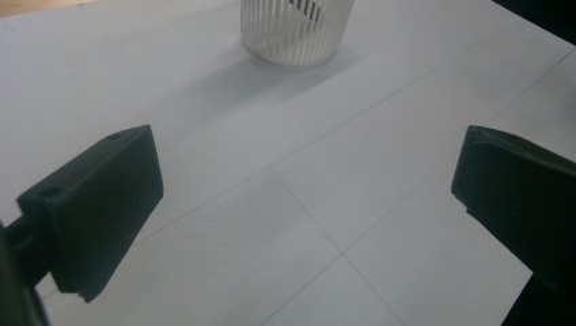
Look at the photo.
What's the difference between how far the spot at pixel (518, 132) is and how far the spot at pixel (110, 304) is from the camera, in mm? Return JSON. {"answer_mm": 156}
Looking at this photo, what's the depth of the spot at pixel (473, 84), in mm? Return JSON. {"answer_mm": 374}
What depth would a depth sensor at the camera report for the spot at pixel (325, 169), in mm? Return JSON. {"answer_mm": 265}
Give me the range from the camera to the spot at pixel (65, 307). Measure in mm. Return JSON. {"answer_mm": 176}
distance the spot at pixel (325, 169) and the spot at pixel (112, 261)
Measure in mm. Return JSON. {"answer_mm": 212}
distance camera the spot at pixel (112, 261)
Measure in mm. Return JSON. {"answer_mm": 67}
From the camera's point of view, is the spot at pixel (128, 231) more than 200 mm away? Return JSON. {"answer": false}
